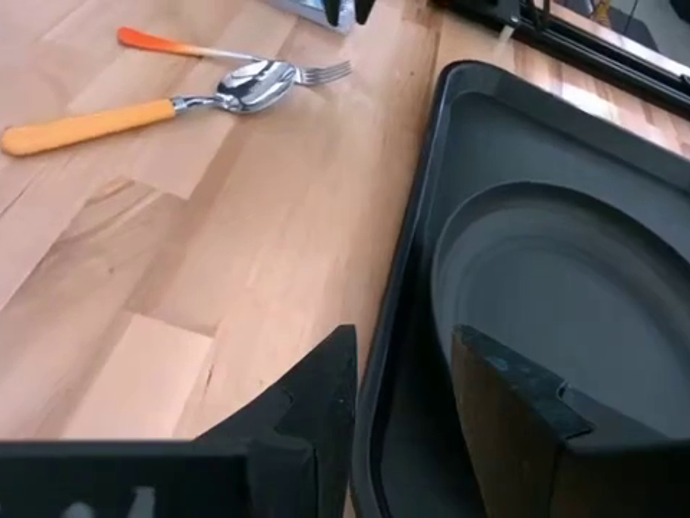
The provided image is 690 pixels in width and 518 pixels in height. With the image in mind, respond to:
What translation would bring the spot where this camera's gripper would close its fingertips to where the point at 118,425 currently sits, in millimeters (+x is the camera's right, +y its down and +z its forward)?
(-114, 54, 98)

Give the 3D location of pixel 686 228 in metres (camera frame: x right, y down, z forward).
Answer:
(0.337, -0.031, 0.440)

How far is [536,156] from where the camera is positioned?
1.409 ft

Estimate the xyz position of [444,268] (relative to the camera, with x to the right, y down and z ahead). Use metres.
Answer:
(0.064, 0.006, 0.293)

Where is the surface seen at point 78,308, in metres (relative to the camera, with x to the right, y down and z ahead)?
(-0.128, 0.024, 0.229)

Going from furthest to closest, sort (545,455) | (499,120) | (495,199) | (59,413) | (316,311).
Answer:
(499,120)
(495,199)
(316,311)
(59,413)
(545,455)

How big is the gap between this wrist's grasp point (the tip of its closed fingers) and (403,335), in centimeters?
15.5

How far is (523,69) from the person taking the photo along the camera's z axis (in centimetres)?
52.4

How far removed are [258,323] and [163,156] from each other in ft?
0.418

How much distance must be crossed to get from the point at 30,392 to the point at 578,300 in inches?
13.07

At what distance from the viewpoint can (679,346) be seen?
0.331 meters

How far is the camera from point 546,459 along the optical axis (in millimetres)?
63

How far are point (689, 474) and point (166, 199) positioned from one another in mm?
282

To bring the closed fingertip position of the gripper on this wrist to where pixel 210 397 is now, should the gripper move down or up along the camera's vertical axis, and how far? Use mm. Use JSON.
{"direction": "down", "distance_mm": 47}

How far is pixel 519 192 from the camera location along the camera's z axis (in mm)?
336

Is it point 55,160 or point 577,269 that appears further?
point 577,269

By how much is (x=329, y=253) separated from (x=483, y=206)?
0.115 meters

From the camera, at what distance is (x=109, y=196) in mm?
269

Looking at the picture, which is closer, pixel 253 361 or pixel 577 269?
pixel 253 361

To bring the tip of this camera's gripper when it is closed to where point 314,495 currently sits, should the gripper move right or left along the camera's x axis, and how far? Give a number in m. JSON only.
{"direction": "left", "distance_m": 0.019}

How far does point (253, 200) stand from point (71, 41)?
0.176 m

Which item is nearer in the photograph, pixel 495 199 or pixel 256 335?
pixel 256 335

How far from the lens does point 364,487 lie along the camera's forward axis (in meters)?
0.202

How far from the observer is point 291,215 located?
301mm

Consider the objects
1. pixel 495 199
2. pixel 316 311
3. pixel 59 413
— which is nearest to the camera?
pixel 59 413

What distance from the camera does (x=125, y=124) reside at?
0.295m

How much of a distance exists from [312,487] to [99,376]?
19.5cm
